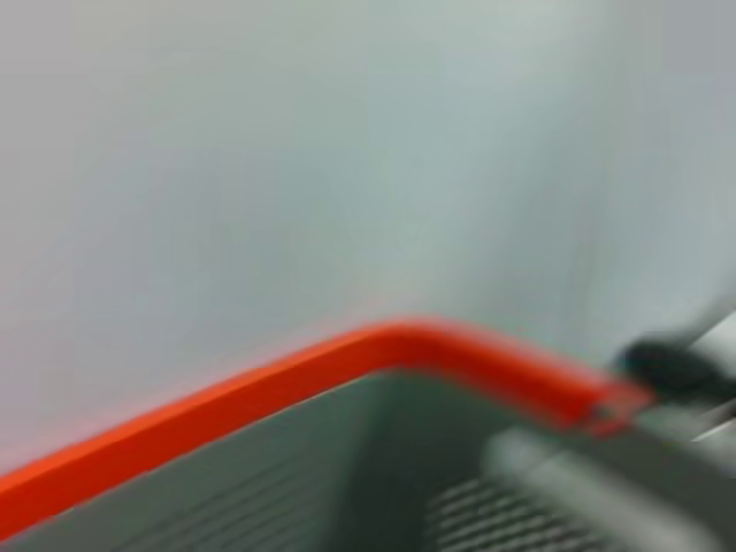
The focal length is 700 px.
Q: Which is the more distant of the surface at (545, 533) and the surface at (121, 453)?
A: the surface at (545, 533)
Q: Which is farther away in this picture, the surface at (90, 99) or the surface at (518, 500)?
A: the surface at (518, 500)
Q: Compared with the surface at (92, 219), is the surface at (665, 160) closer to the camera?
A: nope
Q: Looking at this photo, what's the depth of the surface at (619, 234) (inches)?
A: ~19.4 in
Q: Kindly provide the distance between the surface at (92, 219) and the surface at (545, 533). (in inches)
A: ~10.5 in
